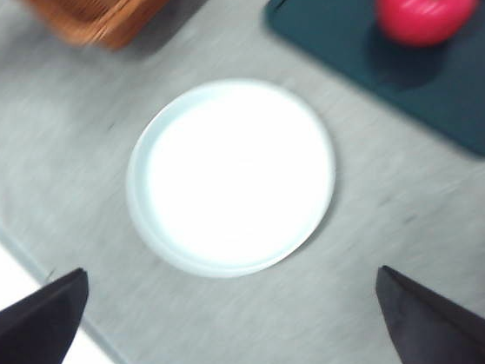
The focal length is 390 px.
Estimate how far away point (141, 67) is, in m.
0.424
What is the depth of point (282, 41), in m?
0.402
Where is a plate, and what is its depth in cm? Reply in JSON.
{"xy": [231, 173], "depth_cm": 36.9}
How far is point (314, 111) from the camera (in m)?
0.375
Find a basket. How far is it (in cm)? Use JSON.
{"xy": [89, 10], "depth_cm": 44.9}
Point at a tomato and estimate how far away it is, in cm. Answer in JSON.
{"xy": [421, 12], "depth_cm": 32.1}
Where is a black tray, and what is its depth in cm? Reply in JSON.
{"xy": [448, 84], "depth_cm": 35.7}
